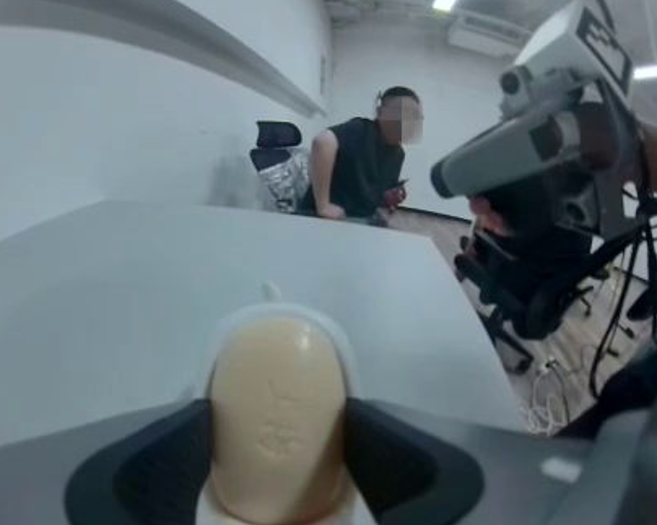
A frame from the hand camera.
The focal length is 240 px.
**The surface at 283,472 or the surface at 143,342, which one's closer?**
the surface at 283,472

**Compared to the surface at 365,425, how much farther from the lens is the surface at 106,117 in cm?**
45.9 cm

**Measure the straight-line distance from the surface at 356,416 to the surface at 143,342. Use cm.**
18.5 cm

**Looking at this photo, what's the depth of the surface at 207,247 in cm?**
34.5 cm

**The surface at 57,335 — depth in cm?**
13.5 cm

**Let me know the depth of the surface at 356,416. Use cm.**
8.2 cm

